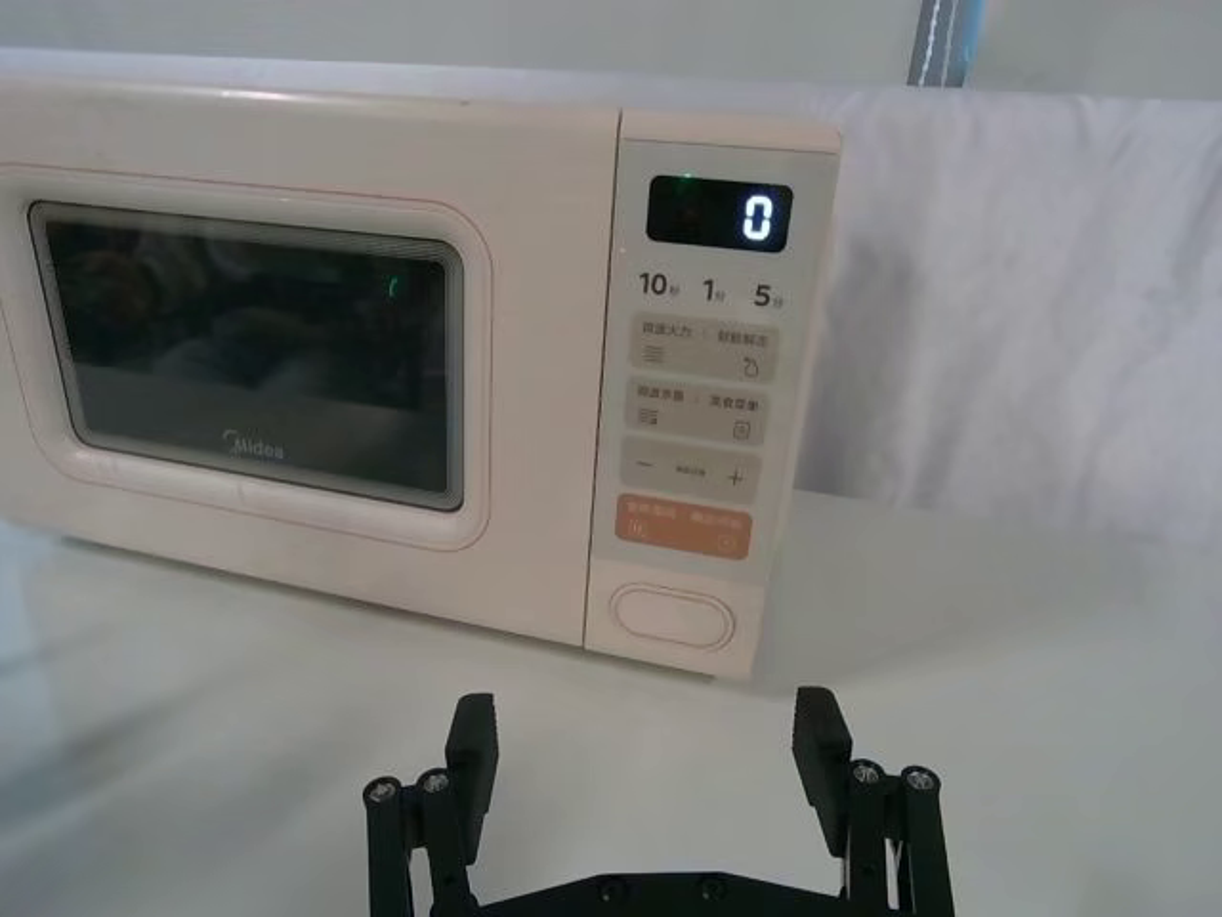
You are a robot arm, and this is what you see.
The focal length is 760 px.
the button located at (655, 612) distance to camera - 0.350 m.
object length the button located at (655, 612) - 0.056 m.
